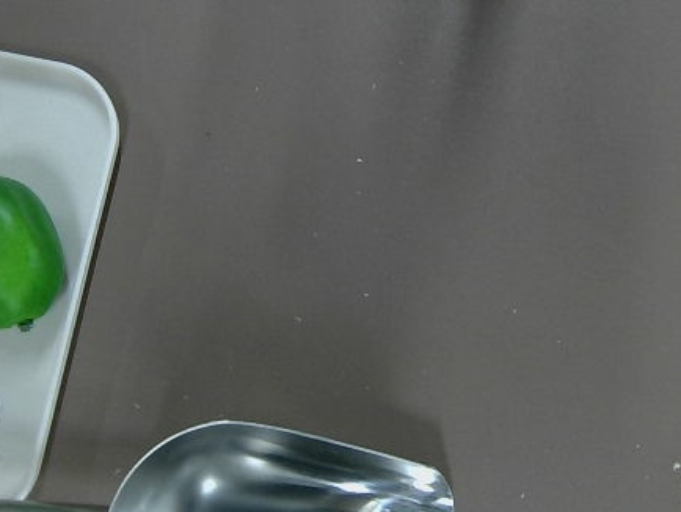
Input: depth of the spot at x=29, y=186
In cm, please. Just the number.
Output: 35.6
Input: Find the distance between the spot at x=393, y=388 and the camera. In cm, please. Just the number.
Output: 33.7
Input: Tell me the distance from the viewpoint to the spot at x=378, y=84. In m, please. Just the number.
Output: 0.345
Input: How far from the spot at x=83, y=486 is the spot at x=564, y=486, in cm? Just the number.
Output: 22.2
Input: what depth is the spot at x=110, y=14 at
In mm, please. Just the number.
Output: 359
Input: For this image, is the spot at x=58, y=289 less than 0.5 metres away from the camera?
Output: yes
